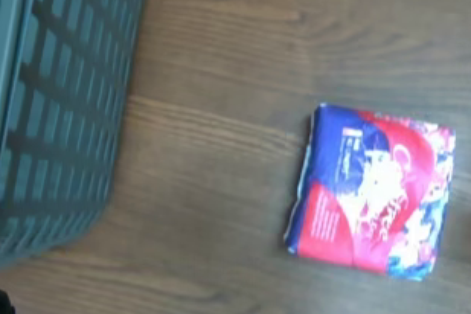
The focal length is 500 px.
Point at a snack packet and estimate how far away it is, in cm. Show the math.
Location: (374, 188)
Opposite edges: (356, 267), (387, 116)
Apparent size = sqrt((387 - 356)^2 + (267 - 116)^2) = 154 px
Real size: about 12.9 cm
Distance from the camera = focal length * real size / apparent size = 500 * 12.9 / 154 = 41.9 cm
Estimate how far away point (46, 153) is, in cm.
30.1
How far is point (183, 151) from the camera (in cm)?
48.8
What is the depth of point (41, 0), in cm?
26.7
